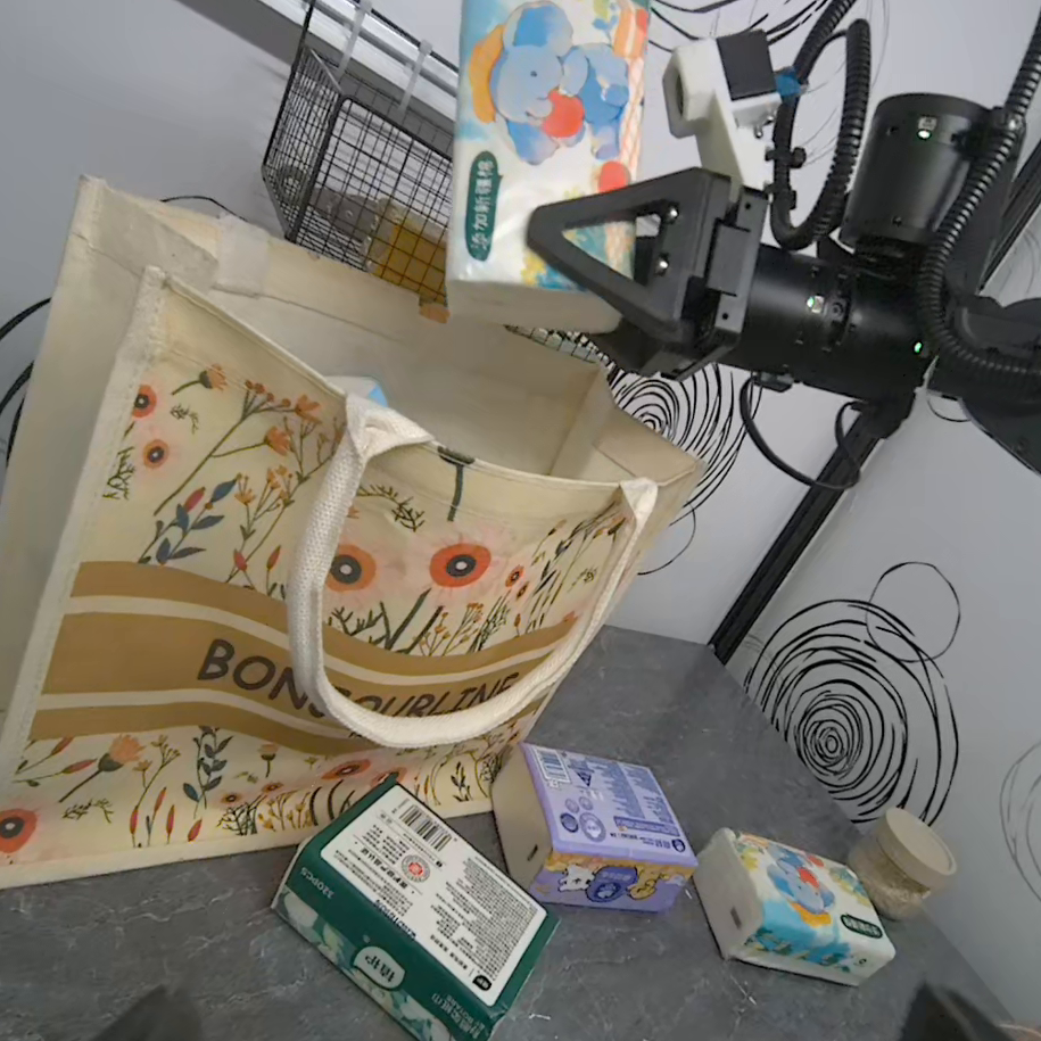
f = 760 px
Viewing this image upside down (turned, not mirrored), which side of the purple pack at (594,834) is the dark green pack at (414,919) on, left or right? right
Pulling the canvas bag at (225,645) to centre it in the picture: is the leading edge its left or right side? right
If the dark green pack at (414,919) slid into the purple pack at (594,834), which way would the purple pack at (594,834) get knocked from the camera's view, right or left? right
